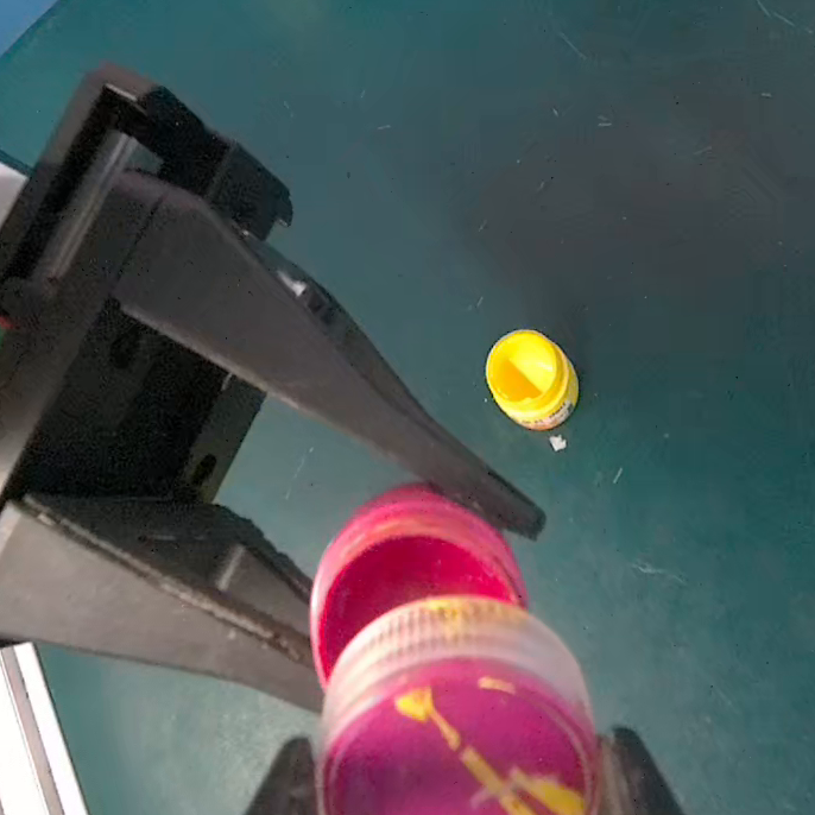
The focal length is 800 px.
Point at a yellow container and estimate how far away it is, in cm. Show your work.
Position in the image: (531, 373)
Endpoints: (495, 343), (568, 416)
Size in pixels = √((568 − 495)² + (416 − 343)²) = 103 px
Actual size ≈ 4.1 cm
Distance from the camera = focal length × actual size ÷ size in pixels = 800 × 4.1 ÷ 103 = 31.8 cm
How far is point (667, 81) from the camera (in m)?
0.385
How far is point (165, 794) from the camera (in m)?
0.355
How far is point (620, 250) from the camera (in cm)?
36.4
